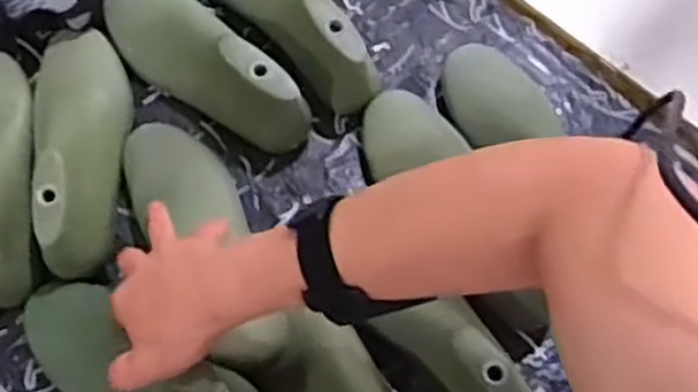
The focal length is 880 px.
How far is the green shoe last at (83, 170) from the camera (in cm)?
69.0
